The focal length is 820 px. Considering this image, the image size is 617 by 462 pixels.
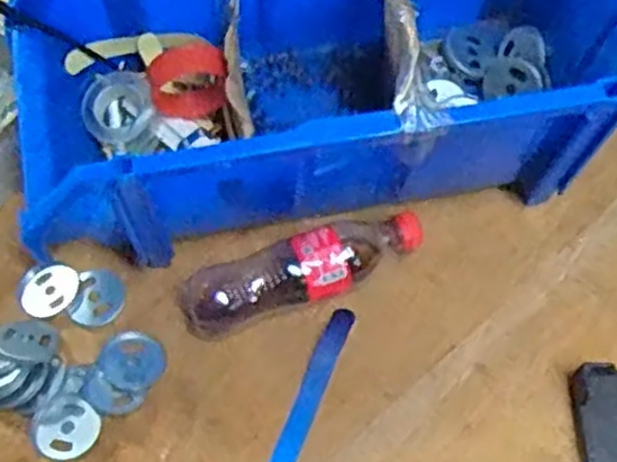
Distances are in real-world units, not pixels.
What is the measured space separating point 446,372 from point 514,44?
0.957 ft

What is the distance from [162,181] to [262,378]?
175 millimetres

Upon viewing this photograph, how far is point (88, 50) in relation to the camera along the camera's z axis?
681 millimetres

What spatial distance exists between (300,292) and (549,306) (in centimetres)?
19.7

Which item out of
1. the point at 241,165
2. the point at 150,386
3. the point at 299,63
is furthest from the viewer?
the point at 299,63

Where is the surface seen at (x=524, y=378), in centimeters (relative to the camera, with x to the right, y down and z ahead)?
(16.3, 11.3, 62.5)

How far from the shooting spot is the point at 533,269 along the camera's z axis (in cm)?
67.2

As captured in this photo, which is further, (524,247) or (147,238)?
(524,247)

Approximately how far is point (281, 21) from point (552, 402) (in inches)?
14.77

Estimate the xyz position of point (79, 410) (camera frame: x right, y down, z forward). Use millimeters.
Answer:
(-175, 137, 601)

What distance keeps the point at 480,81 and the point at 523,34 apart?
0.054 meters

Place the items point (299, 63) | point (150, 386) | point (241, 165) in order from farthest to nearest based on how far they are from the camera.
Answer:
point (299, 63)
point (150, 386)
point (241, 165)

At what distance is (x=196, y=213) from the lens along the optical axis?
0.617 metres

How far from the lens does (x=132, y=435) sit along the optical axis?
0.603m

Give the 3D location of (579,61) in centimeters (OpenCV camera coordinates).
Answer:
(20.5, -12.8, 64.8)

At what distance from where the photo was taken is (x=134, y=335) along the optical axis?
637mm

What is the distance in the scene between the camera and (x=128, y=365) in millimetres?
625

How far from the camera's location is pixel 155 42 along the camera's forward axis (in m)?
0.671

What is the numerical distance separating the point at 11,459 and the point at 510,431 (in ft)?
1.238

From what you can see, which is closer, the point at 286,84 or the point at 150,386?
the point at 150,386

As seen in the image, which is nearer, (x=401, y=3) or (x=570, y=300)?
(x=401, y=3)

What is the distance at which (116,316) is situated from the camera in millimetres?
651

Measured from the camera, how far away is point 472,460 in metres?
0.597
